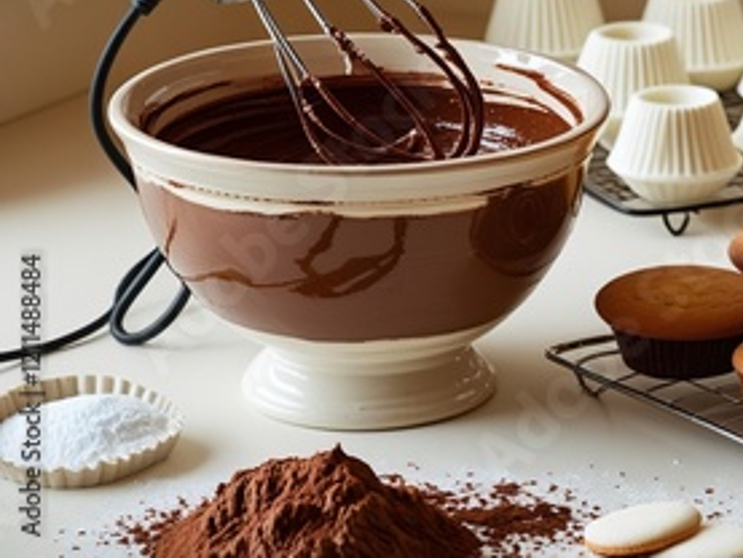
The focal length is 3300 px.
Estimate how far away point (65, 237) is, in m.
1.60
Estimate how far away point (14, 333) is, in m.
1.47
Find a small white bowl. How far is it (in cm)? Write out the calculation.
Pixel: (674, 146)
Endpoints: (610, 151), (730, 140)
Size in the image = sqrt((730 - 610)**2 + (151 - 140)**2) = 121 px
Real size ~ 5.9 cm
Distance from the camera = focal length * real size / size in the image = 3300 * 5.9 / 121 = 160.9 cm
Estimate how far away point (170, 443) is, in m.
1.36
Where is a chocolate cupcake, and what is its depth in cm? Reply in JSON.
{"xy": [682, 317], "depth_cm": 141.4}
